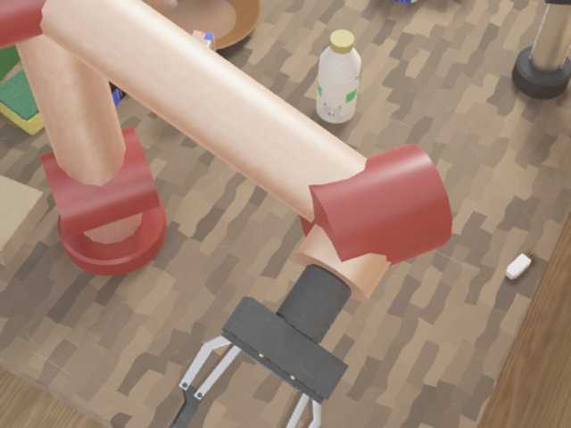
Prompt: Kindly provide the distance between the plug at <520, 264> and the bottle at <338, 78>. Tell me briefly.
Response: Estimated: 32.7 centimetres.

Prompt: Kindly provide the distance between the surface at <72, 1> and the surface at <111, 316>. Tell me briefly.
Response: Estimated: 40.8 centimetres.

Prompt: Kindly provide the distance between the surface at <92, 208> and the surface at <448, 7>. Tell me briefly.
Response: Estimated: 66.3 centimetres.

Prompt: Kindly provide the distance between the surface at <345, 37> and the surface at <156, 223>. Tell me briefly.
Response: Estimated: 33.2 centimetres.

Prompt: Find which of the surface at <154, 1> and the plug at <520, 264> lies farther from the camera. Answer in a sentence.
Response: My answer is the surface at <154, 1>.

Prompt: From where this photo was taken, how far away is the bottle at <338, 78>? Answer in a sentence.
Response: The depth is 109.4 centimetres.

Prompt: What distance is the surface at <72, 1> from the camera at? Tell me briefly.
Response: 73.4 centimetres from the camera.

